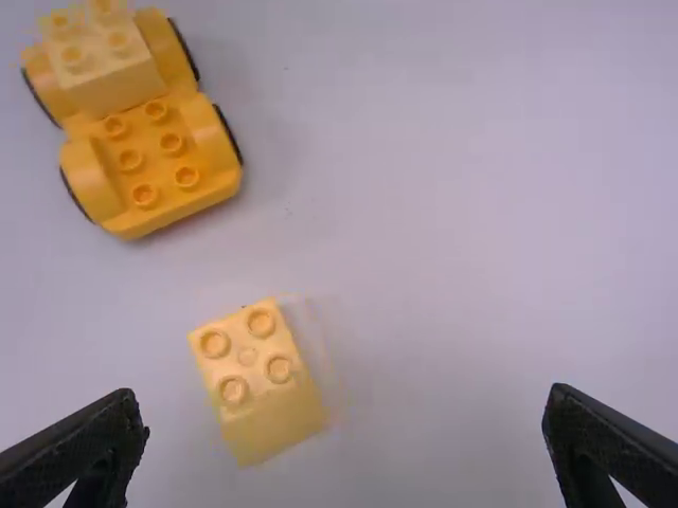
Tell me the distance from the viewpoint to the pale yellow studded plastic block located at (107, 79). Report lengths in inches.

about 5.7 inches

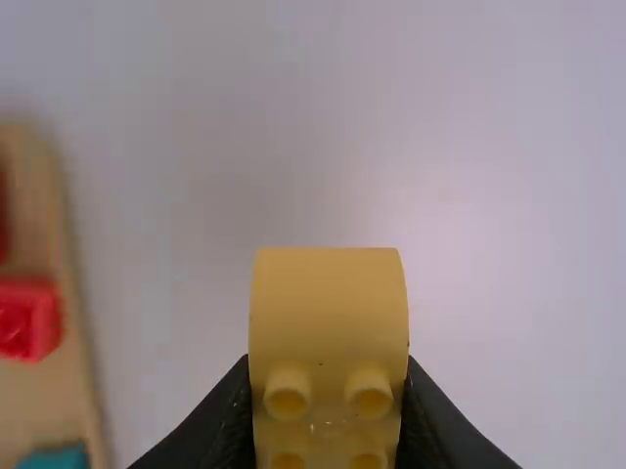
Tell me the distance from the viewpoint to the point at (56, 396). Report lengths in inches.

about 7.8 inches

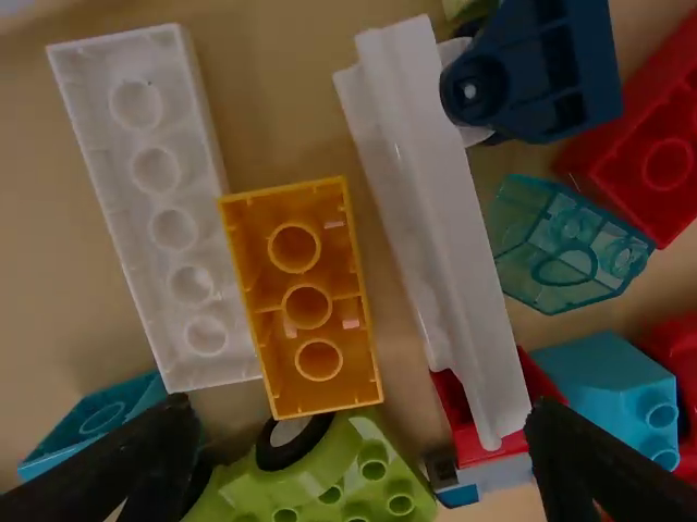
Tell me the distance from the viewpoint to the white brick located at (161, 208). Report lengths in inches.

about 4.4 inches

